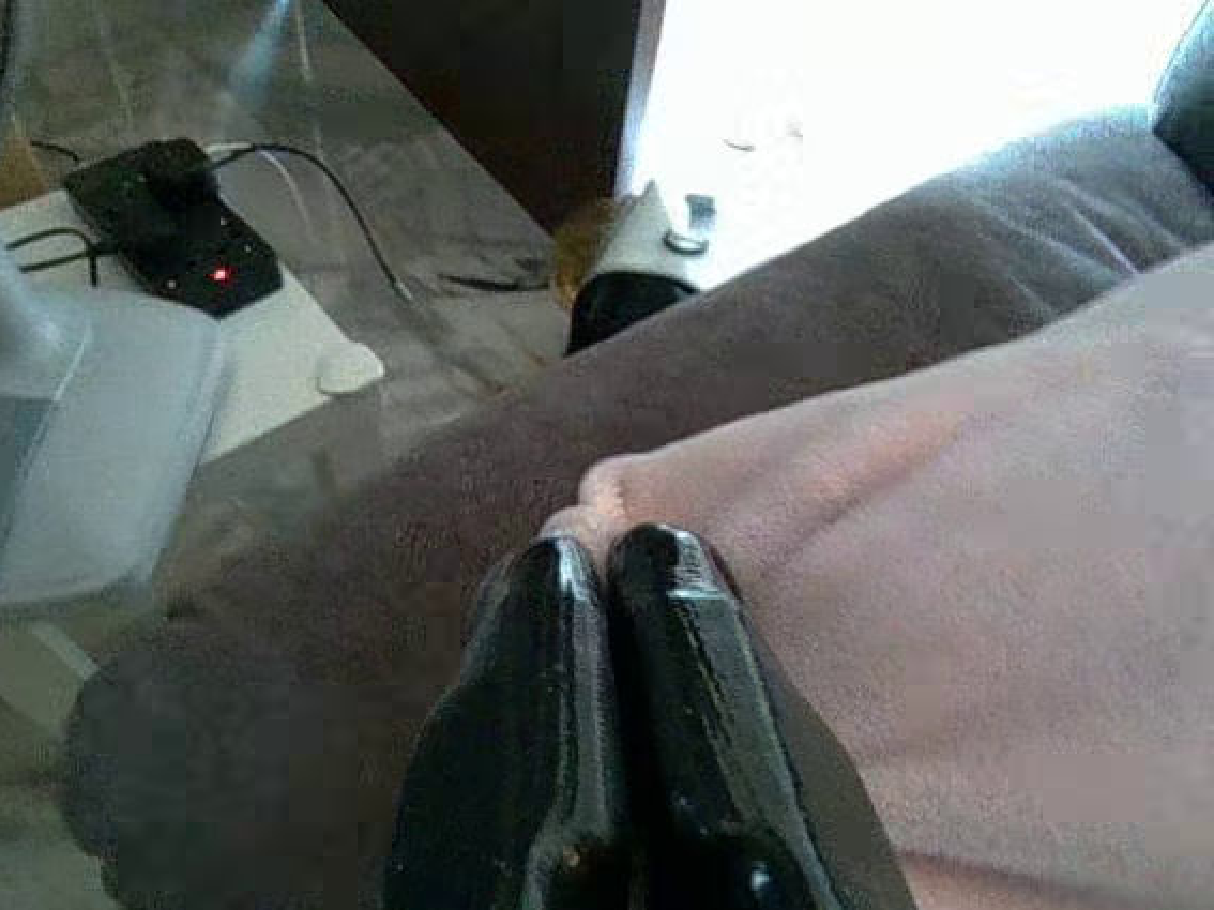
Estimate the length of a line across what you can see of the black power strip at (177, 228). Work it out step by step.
Real size: about 9.2 cm
Edges: (127, 263), (221, 199)
Apparent size = sqrt((221 - 127)^2 + (263 - 199)^2) = 114 px
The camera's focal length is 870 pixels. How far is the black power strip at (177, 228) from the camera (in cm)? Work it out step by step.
Depth = focal length * real size / apparent size = 870 * 9.2 / 114 = 70.2 cm
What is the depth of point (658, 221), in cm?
92.8
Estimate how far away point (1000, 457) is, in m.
0.102
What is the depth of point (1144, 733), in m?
0.085
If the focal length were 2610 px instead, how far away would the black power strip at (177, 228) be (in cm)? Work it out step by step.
Depth = focal length * real size / apparent size = 2610 * 9.2 / 114 = 210.6 cm
